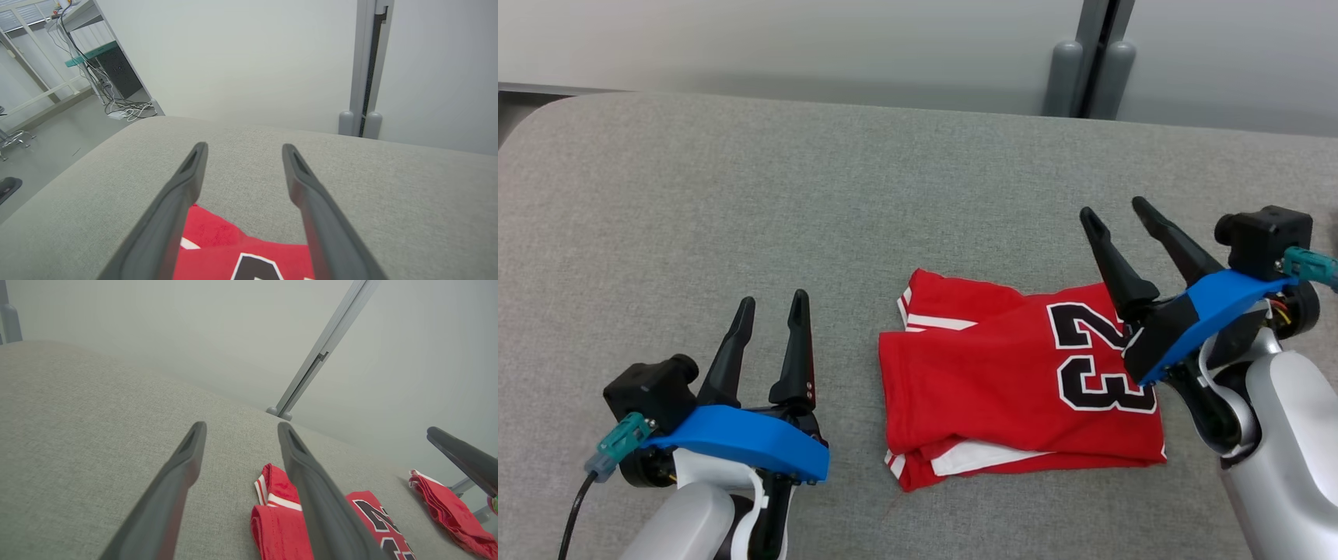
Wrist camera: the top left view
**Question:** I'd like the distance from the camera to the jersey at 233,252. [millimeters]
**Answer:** 173 mm

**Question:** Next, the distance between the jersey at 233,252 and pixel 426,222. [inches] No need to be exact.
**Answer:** 8 in

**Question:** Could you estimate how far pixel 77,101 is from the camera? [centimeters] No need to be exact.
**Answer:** 234 cm

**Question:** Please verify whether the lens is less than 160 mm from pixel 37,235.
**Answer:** No

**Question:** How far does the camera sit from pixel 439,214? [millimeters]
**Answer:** 191 mm

